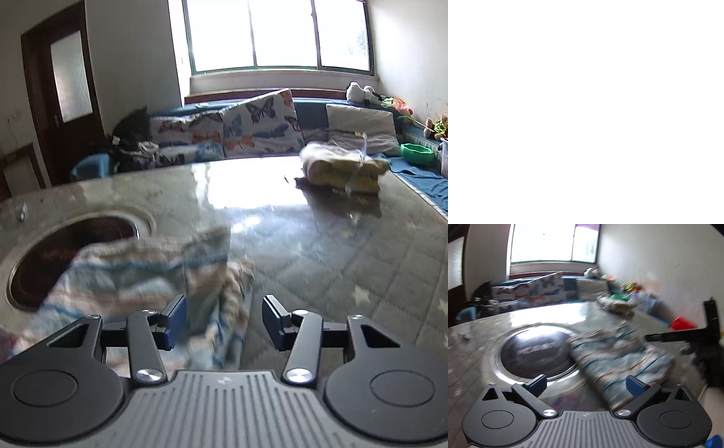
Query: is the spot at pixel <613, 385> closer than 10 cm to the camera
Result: No
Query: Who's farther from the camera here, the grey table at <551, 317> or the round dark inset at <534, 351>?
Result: The grey table
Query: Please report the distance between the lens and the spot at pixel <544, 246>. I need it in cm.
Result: Approx. 205.5 cm
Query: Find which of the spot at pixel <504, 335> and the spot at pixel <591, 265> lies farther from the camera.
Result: The spot at pixel <591, 265>
